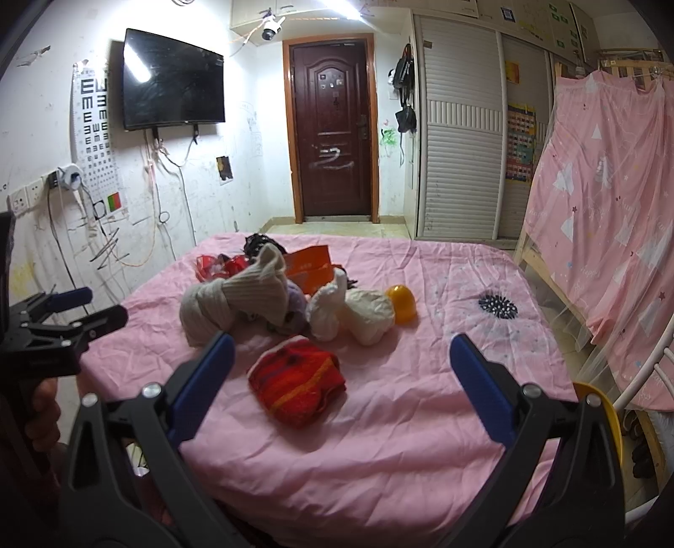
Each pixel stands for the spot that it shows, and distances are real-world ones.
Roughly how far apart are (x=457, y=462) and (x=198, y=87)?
186.5 centimetres

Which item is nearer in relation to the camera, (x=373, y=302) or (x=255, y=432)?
(x=255, y=432)

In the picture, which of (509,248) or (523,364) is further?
(509,248)

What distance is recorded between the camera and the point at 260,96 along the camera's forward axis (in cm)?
215.9

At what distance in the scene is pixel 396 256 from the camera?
38.3 cm

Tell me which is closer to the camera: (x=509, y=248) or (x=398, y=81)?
(x=398, y=81)

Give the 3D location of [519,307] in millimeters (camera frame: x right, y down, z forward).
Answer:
(219, 52, 261)

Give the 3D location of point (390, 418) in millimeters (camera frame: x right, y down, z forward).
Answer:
(35, 111, 163)

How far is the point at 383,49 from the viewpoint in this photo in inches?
71.99

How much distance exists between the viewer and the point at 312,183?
2658 mm

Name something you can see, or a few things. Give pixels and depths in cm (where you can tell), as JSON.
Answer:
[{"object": "red striped cloth", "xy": [297, 382], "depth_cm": 17.2}, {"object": "pink curtain", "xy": [606, 219]}, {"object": "yellow plastic shell", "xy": [402, 304], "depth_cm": 26.3}]

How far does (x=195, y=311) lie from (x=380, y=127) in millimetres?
2532

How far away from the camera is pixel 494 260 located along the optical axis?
0.36m

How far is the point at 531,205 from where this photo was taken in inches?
52.27

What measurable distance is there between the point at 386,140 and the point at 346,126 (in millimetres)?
446

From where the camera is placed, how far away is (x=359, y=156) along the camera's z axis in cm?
252.2

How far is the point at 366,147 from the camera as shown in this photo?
2.48 m

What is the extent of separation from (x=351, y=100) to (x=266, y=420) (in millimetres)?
2773
